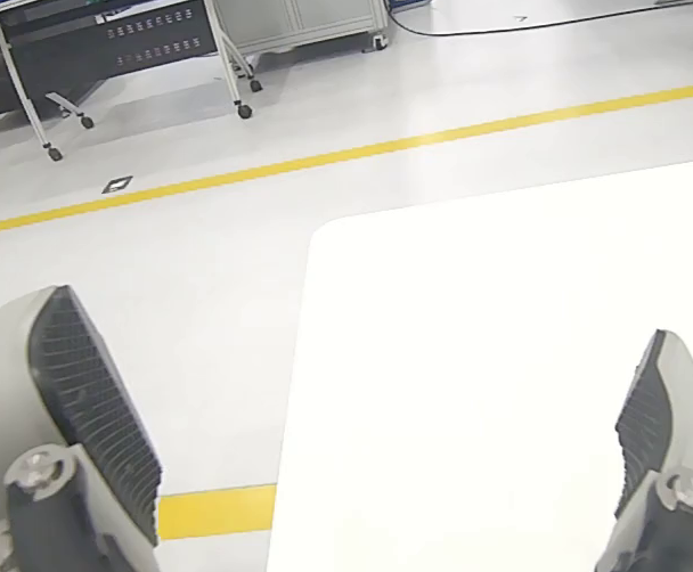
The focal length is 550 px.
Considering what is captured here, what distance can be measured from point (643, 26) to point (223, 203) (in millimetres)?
1882

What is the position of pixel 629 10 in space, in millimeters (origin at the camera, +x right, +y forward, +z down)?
(1286, 2398, -1256)

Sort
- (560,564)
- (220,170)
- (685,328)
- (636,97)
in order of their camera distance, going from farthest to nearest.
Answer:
(220,170)
(636,97)
(685,328)
(560,564)

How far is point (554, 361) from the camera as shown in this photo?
352mm

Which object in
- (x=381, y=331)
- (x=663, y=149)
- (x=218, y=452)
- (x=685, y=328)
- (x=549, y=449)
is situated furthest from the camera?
(x=663, y=149)

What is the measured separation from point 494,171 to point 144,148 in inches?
62.23

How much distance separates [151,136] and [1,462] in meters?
2.706

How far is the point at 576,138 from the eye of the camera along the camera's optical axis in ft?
5.668

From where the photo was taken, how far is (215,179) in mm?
2089

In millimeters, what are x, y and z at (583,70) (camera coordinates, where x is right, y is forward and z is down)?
(913, 2061, -837)

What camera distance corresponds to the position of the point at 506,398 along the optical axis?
0.340m

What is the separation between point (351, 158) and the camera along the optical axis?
195.8 centimetres

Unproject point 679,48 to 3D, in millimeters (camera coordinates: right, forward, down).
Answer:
(1283, 2011, -921)

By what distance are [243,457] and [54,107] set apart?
8.600 ft

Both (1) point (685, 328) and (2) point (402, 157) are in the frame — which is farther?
(2) point (402, 157)

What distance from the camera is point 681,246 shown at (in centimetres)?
39.9

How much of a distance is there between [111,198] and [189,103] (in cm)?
80.8

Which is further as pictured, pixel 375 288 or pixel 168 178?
pixel 168 178

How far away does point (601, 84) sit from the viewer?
6.359 feet

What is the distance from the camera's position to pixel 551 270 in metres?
0.417

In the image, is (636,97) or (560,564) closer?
(560,564)

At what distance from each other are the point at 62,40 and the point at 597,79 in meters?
2.236

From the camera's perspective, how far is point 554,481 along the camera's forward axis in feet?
0.956
